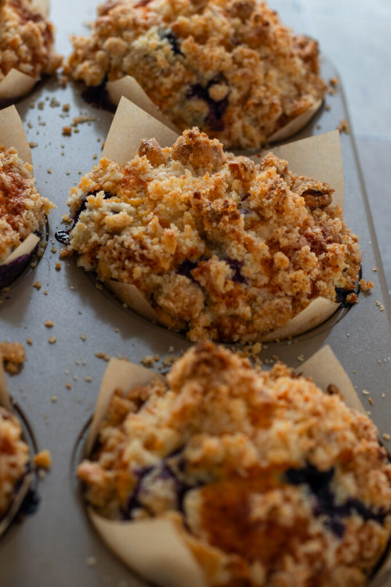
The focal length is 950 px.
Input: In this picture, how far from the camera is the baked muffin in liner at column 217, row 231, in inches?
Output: 10.2 inches
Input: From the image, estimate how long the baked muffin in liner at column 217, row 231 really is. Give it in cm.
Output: 8.2 centimeters
